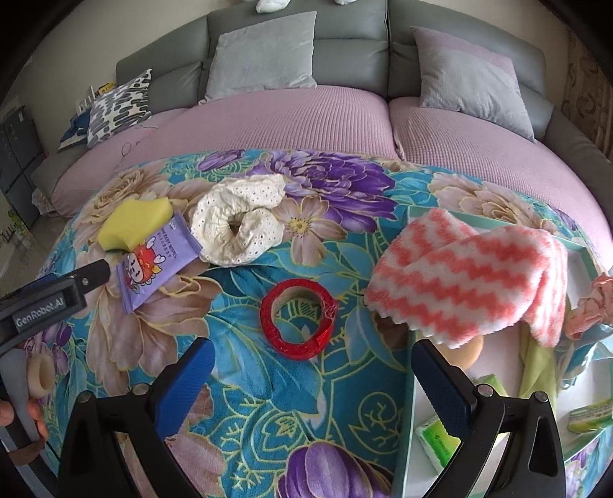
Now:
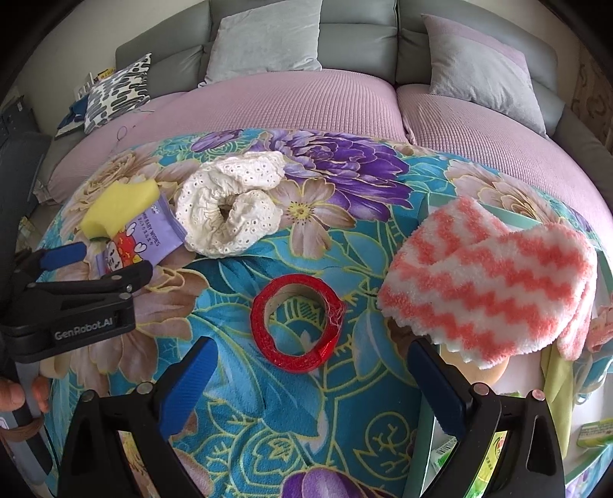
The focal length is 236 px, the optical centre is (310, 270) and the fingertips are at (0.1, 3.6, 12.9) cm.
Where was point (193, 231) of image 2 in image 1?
[206, 244]
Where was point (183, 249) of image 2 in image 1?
[198, 260]
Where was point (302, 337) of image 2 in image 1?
[302, 331]
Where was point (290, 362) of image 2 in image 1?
[293, 349]
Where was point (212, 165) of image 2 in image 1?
[224, 187]
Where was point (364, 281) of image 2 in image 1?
[354, 284]
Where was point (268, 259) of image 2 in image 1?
[273, 267]
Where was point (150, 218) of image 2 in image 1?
[168, 233]
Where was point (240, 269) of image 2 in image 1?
[249, 276]
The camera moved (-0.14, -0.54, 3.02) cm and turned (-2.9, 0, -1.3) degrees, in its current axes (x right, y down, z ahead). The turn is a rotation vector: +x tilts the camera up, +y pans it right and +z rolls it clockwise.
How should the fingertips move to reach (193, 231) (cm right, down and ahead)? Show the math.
In image 1: (206, 244)
Lens distortion: too large to triangulate
Depth by eye ≈ 16.7 cm
Right of the camera ≈ -9.2 cm
Down from the camera ≈ -3.0 cm
Offset = (right, down, depth) - fingertips = (-9.2, -3.0, 16.7) - (0.1, 3.6, 12.9) = (-9.3, -6.6, 3.8) cm
Would closing now pinch that exact spot? no
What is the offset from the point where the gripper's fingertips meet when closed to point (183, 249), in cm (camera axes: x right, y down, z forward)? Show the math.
In image 1: (198, 260)
Lens distortion: too large to triangulate
Depth by eye ≈ 17.3 cm
Right of the camera ≈ -10.5 cm
Down from the camera ≈ -1.7 cm
Offset = (right, down, depth) - fingertips = (-10.5, -1.7, 17.3) - (0.1, 3.6, 12.9) = (-10.6, -5.3, 4.4) cm
Would closing now pinch that exact spot? no
